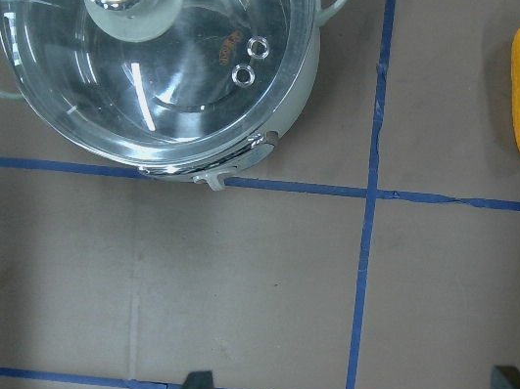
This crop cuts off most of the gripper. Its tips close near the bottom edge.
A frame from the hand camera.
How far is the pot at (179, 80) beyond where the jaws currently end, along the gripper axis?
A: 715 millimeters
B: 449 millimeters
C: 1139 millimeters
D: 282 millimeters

D

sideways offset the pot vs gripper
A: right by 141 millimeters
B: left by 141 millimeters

B

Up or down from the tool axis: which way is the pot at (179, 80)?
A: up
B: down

A

